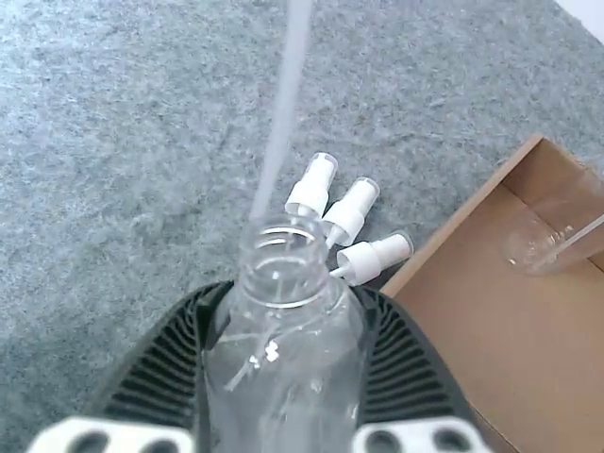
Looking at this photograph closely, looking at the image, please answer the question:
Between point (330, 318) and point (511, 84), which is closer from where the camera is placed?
point (330, 318)

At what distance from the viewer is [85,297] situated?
9.17 inches

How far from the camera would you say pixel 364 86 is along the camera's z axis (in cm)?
31.7

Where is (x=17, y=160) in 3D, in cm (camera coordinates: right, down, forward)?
(-17.5, -4.0, 25.4)

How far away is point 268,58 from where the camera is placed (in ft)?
1.038

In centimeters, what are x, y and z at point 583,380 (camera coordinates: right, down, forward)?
(16.3, 9.2, 25.5)

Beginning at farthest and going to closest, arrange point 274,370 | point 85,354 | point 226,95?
point 226,95 > point 85,354 > point 274,370

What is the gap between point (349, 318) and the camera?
0.116 m

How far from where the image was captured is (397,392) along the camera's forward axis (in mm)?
89

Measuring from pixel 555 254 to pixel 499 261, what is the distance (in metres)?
0.033

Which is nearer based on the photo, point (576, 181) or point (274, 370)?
point (274, 370)

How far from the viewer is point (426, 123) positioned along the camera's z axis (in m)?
0.310

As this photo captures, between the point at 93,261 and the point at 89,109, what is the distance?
106 millimetres

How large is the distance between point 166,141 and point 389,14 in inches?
8.21

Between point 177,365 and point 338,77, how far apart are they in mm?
268

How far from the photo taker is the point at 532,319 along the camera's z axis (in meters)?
0.266

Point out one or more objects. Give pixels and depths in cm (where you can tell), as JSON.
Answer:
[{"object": "dip tube", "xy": [283, 93], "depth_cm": 30.3}, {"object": "clear bottle", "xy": [283, 320]}]

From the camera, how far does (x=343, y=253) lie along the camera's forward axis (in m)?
0.237
